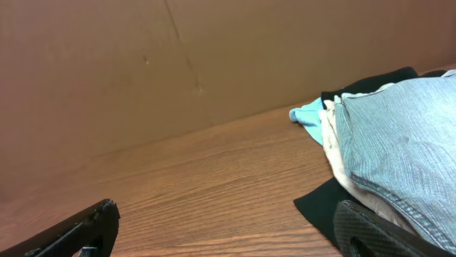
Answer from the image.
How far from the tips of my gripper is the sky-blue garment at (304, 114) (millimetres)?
441
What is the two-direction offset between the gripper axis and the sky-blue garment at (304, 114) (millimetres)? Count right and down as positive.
[167, 110]
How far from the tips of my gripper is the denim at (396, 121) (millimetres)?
318
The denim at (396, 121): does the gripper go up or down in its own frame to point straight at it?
down
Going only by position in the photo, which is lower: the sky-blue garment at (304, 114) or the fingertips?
the fingertips
